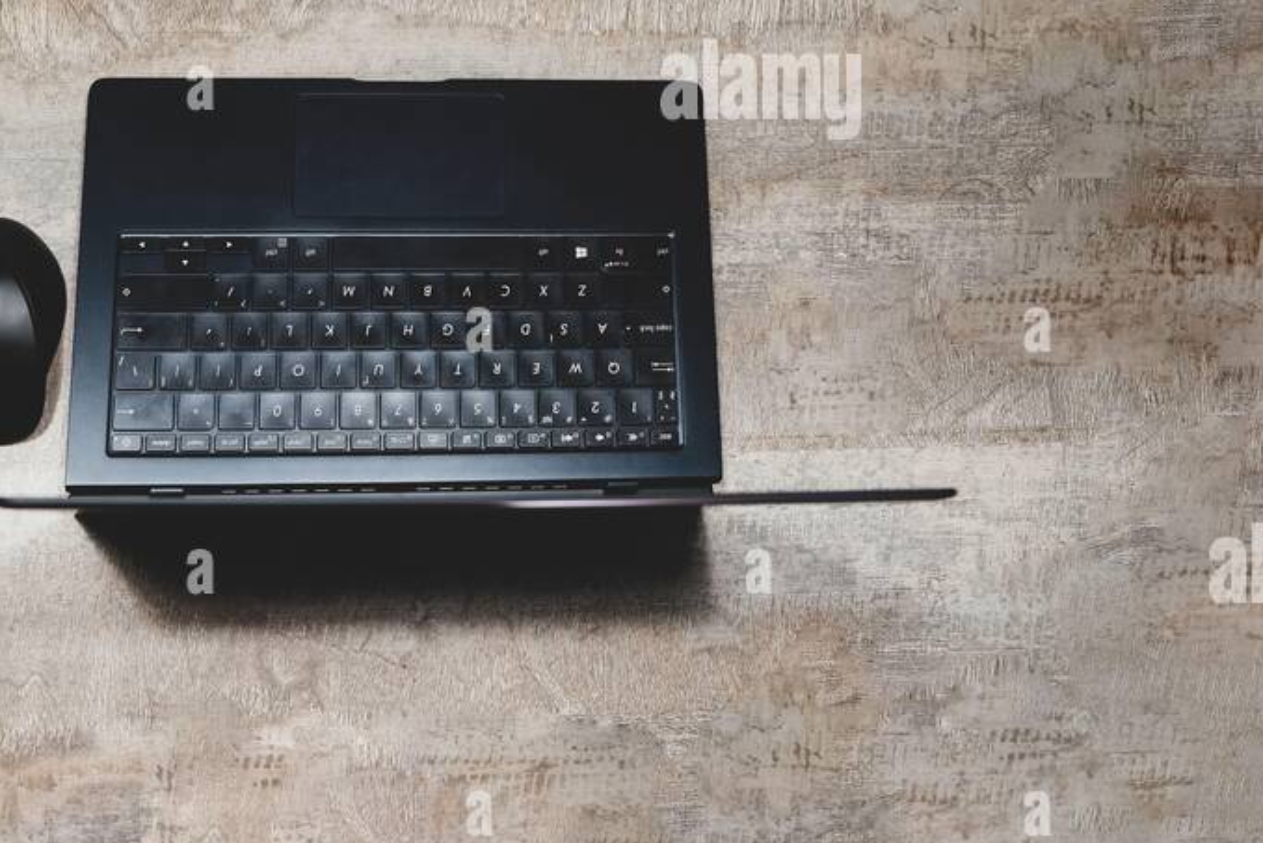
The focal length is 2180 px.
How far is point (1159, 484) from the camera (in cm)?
106.8
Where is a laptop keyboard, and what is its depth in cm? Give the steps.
Location: (391, 347)
Edge pixels: (116, 347), (672, 341)
Apparent span = sqrt((672 - 116)**2 + (347 - 341)**2) = 556 px
Physical span ~ 25.5 cm
Distance = focal length * physical span / apparent span = 2180 * 25.5 / 556 = 100.0 cm
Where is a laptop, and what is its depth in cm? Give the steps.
Location: (397, 302)
Edge pixels: (77, 287), (947, 492)
Apparent span = sqrt((947 - 77)**2 + (492 - 287)**2) = 894 px
Physical span ~ 41.2 cm
Distance = focal length * physical span / apparent span = 2180 * 41.2 / 894 = 100.5 cm
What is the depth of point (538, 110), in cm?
103.6
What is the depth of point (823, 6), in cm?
109.0
